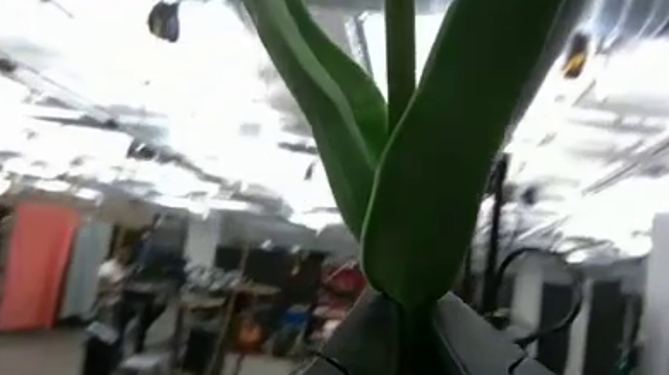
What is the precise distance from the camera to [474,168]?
0.093 meters

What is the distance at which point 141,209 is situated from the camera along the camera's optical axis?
5.716 metres

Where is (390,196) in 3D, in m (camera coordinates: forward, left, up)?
(0.095, -0.010, -0.002)

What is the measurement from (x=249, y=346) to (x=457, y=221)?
5925mm

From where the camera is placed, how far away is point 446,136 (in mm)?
92

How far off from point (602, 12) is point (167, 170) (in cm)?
443.5

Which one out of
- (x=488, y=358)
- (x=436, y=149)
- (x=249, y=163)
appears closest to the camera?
(x=488, y=358)

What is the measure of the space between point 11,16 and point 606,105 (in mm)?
4034

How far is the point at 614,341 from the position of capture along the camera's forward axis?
5.026 m

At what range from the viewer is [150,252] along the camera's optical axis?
5701 mm

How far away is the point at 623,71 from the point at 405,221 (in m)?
3.989

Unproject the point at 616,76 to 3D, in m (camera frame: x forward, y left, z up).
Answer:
(3.616, -1.861, 0.733)

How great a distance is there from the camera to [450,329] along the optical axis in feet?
0.268

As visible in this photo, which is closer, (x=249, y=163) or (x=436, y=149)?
(x=436, y=149)

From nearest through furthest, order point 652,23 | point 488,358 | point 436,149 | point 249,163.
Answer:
point 488,358 → point 436,149 → point 652,23 → point 249,163

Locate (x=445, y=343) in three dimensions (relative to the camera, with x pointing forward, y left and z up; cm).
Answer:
(7.7, -1.6, -2.2)

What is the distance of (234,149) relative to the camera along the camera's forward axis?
18.671ft

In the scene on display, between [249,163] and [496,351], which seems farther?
[249,163]

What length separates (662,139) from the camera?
419.7 centimetres

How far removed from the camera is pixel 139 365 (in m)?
5.484

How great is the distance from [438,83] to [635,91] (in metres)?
4.199

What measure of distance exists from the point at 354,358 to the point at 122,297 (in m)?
6.048
